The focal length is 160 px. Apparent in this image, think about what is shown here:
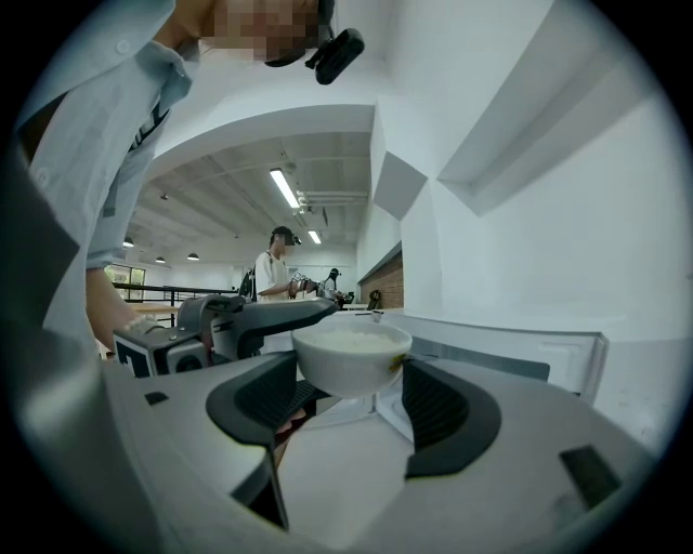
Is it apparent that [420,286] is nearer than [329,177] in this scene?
Yes

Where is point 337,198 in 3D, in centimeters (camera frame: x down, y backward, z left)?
(-144.3, -291.9, 17.9)

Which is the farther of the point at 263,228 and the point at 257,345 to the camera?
the point at 263,228

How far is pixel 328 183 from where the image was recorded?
2990mm

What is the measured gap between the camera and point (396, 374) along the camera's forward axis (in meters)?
0.10

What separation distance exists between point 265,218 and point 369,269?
134.09 inches

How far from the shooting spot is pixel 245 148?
77.23 inches

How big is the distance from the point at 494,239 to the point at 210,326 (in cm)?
69.7

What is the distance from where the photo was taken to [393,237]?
1.27 meters

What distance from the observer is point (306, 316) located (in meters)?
0.12

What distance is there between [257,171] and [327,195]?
1.42 m

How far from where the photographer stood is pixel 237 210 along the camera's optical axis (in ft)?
11.90

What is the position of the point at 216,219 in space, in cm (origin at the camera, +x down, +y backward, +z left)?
(-154.2, -368.4, 362.2)

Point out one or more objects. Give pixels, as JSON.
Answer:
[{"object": "bowl", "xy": [353, 352]}]

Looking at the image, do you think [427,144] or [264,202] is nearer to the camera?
[427,144]

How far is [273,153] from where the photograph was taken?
214.8 cm

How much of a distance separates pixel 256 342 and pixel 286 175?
3.31 meters

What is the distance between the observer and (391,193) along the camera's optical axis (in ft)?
2.46
